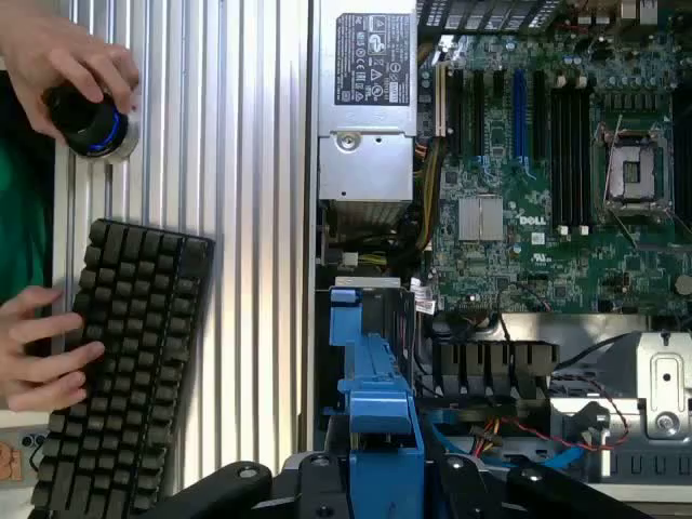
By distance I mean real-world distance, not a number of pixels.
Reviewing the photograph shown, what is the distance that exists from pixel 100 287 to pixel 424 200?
31.9 cm

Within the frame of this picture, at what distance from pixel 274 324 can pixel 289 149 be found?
186 mm

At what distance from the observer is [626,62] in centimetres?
42.5

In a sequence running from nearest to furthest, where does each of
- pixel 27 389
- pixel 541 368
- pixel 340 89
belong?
pixel 340 89, pixel 541 368, pixel 27 389

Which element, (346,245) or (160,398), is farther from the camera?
(160,398)

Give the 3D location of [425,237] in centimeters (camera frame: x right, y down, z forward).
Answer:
(6.6, -2.2, 35.1)

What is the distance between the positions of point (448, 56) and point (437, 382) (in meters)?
0.32

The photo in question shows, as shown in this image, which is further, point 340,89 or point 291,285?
point 291,285

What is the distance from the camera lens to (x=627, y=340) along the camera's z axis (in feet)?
1.16

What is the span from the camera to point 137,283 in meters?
0.41

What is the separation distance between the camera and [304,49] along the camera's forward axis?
453 mm

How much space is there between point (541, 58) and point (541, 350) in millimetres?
293

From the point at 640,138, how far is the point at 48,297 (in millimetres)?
600

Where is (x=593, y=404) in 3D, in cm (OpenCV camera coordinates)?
(17.1, 9.7, 29.2)

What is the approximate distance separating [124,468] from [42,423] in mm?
223

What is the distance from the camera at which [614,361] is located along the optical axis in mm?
366

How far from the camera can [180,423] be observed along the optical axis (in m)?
0.43

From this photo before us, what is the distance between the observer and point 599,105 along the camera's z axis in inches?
16.65

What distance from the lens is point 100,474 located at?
403 millimetres

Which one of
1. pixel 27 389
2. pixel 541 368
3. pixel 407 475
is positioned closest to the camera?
pixel 407 475

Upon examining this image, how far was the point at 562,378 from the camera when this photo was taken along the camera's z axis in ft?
1.26

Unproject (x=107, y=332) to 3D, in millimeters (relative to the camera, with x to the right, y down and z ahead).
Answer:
(-232, 66, 412)

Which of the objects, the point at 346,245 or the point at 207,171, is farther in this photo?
the point at 207,171
